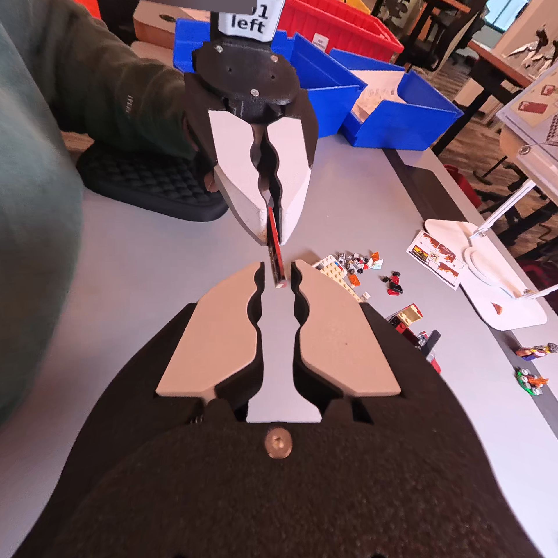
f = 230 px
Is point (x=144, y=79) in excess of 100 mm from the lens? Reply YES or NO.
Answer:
YES.
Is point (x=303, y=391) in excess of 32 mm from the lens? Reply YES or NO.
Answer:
YES.
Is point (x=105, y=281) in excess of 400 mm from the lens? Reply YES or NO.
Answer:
NO.
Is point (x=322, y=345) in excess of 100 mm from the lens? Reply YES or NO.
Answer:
NO.
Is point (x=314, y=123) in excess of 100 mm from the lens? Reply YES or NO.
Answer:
YES.
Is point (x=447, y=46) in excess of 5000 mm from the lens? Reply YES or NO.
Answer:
NO.
